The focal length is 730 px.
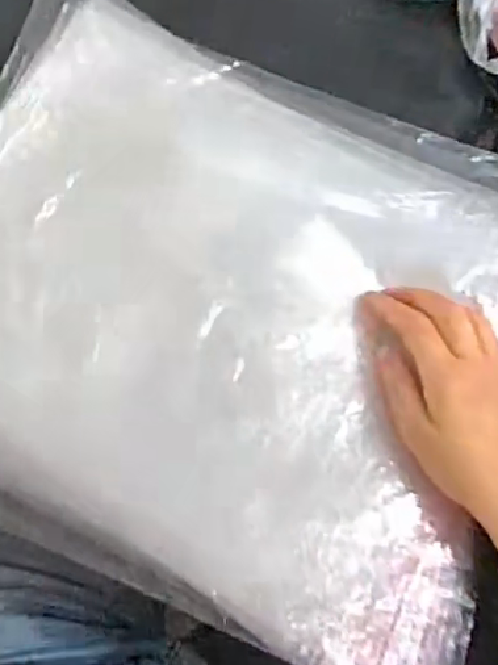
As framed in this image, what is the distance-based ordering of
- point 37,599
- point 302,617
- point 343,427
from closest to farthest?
point 302,617, point 343,427, point 37,599

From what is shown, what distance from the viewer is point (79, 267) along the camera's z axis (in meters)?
0.473

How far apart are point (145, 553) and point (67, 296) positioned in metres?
0.166

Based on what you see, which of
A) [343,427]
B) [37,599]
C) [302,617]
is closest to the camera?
[302,617]

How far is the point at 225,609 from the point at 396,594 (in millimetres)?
96

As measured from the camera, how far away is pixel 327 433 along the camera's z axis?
46.7 cm

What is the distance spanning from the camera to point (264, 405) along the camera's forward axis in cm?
46.5

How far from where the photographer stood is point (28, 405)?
1.482ft

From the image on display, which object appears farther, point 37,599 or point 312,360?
point 37,599

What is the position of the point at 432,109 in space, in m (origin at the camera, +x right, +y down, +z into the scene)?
(0.146, -0.179, 0.593)

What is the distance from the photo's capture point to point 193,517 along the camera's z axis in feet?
1.459

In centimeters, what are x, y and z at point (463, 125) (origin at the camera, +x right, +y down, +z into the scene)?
(16.4, -16.1, 57.7)

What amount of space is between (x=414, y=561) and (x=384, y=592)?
0.082 feet

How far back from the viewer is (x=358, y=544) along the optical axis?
1.461ft

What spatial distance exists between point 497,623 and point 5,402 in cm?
32.0

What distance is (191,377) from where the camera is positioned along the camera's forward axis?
18.34 inches

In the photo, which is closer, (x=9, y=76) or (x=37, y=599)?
(x=9, y=76)

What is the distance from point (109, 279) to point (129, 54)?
0.162 m

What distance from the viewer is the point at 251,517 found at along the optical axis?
17.45 inches

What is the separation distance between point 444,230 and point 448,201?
0.74 inches

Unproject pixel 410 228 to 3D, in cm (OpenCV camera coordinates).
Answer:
(10.5, -7.0, 49.5)

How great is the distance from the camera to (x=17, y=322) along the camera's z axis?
459 mm

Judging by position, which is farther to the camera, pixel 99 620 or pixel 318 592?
pixel 99 620
